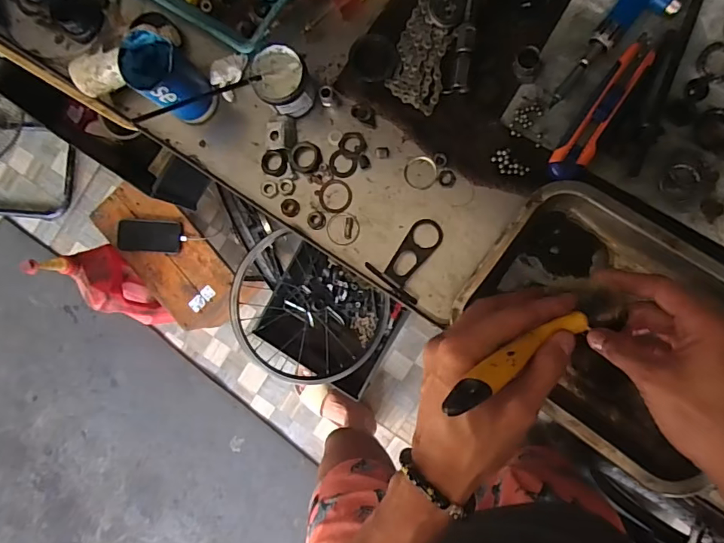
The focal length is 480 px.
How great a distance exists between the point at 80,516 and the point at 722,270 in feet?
6.01

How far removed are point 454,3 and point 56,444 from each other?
169.8 cm

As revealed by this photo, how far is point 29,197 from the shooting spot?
5.369 feet

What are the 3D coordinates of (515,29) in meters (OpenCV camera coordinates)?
(0.154, -0.239, 0.477)

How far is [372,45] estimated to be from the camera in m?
0.50

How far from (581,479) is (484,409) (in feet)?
1.29

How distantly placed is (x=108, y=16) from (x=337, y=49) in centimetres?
26.0

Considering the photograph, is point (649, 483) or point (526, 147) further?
point (526, 147)

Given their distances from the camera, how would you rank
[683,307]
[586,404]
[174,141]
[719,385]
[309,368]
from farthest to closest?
[309,368] → [174,141] → [586,404] → [683,307] → [719,385]

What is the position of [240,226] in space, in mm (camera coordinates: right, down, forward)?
(-271, -100, 1110)

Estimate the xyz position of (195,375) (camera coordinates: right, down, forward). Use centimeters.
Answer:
(-50.4, 32.0, 148.5)

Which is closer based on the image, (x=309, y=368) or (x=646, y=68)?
(x=646, y=68)

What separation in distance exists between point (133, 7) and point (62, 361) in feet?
4.43

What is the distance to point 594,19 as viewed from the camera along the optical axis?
45.9 centimetres

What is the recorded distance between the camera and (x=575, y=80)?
459 mm

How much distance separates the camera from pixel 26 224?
1.62 m

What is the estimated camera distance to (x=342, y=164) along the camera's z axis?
50.9cm

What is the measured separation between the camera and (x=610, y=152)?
0.45 m

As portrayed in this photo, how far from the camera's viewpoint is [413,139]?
0.49 meters

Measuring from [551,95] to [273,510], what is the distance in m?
1.37

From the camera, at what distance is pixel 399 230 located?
0.49 metres

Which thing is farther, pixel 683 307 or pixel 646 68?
pixel 646 68

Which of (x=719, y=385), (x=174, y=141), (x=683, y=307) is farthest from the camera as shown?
(x=174, y=141)
